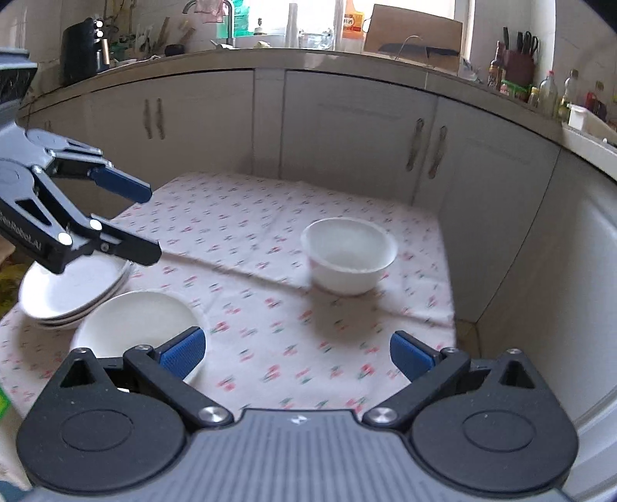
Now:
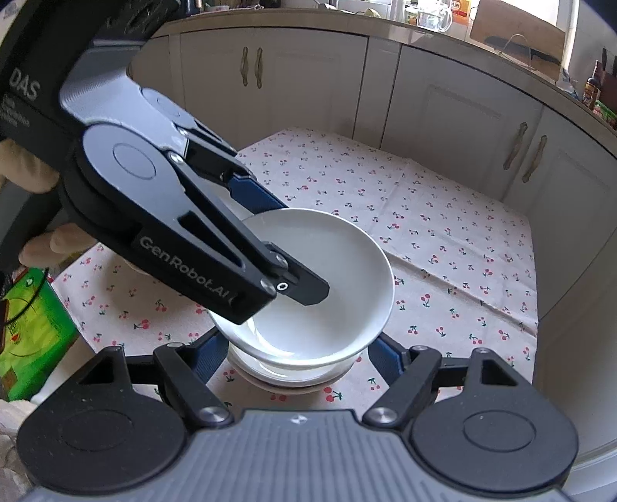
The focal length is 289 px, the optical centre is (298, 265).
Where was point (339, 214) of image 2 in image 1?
[217, 249]
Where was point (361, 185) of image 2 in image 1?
[244, 217]
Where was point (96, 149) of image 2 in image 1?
out of view
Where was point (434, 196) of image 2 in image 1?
[323, 212]
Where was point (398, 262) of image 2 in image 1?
[274, 284]
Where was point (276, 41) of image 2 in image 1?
[173, 89]
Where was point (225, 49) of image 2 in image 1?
[129, 104]
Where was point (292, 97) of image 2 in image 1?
[193, 143]
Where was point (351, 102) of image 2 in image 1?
[246, 137]
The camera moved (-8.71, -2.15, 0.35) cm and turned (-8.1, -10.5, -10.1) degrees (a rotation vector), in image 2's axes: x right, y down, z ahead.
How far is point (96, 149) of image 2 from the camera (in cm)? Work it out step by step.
Same point in image 1: out of view, so can't triangulate
Depth by eye ≈ 6.4 cm
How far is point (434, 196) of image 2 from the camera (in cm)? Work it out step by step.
Same point in image 1: (323, 212)
Lens distortion: too large to triangulate
Depth by eye ≈ 45.6 cm
